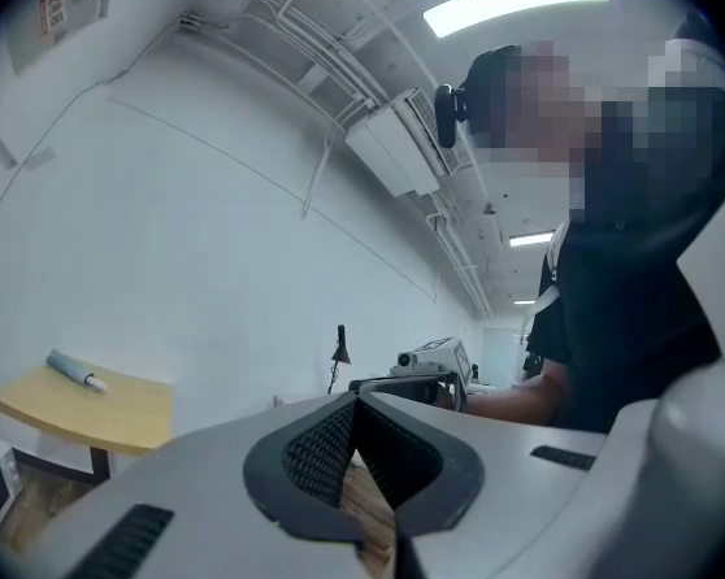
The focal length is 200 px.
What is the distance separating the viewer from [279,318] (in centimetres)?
122.9

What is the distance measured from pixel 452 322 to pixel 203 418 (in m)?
4.140

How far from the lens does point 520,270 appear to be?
4221mm

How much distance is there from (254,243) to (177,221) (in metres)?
0.466

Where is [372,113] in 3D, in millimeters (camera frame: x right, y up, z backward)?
(100, 1546, -1397)

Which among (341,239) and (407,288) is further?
(407,288)

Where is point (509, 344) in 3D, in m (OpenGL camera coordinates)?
(4.279, -1.568, -4.851)

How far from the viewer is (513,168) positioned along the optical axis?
6.709 feet

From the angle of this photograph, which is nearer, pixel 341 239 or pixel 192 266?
pixel 192 266

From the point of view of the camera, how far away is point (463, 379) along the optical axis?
233mm

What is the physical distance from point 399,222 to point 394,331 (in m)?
1.383

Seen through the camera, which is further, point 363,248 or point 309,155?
point 363,248

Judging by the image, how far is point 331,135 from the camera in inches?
61.89

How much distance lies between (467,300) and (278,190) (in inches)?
188.90

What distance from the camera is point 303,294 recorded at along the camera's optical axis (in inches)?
54.17

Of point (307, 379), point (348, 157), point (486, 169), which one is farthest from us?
point (486, 169)

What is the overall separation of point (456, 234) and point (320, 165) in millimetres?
1886

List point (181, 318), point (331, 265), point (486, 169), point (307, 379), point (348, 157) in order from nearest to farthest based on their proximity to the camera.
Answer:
1. point (181, 318)
2. point (307, 379)
3. point (331, 265)
4. point (348, 157)
5. point (486, 169)

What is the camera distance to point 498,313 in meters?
5.406

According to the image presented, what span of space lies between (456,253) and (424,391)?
3094 mm

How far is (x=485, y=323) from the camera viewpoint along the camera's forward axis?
554.3 cm

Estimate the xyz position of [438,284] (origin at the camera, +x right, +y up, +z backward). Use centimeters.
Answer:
(132.8, 8.3, -332.4)

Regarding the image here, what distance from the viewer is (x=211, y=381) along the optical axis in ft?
2.840
